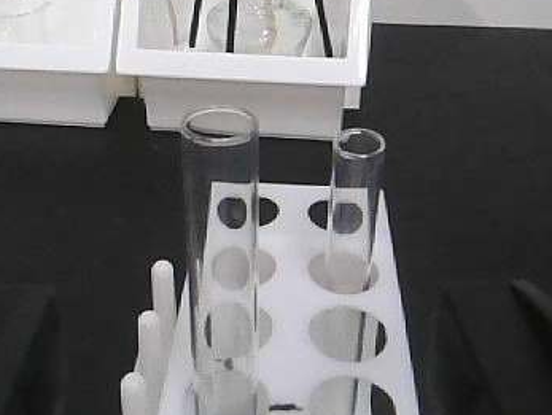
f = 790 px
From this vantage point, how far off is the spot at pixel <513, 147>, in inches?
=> 20.7 inches
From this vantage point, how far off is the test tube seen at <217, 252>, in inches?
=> 7.6 inches
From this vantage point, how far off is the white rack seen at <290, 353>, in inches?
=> 9.2 inches
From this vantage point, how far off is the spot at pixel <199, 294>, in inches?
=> 7.8 inches
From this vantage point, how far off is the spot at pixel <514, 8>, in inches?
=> 26.9 inches
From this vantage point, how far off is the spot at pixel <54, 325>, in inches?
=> 4.1 inches
